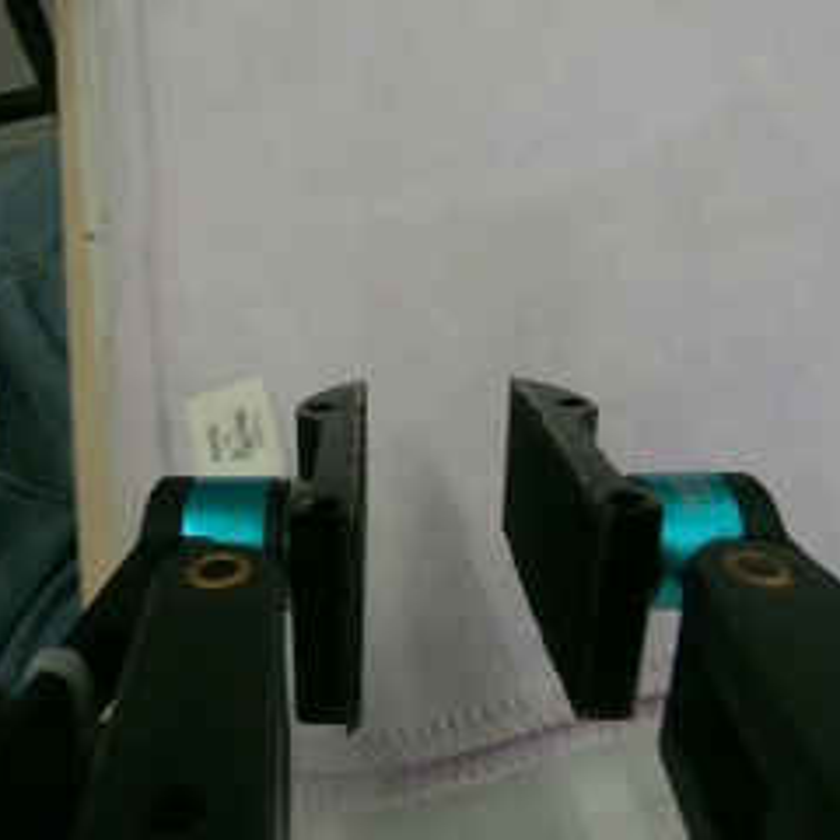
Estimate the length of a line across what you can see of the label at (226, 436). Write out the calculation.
Actual size ≈ 2.1 cm
Edge pixels: (190, 445), (275, 425)
Size in the image = √((275 − 190)² + (445 − 425)²) = 87 px
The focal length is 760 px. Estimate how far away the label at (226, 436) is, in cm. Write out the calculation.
Depth = focal length × actual size ÷ size in the image = 760 × 2.1 ÷ 87 = 18.3 cm
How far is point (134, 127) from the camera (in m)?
0.250
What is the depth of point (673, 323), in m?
0.178
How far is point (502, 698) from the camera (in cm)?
13.9
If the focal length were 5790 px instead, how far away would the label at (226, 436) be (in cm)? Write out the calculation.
Depth = focal length × actual size ÷ size in the image = 5790 × 2.1 ÷ 87 = 139.8 cm
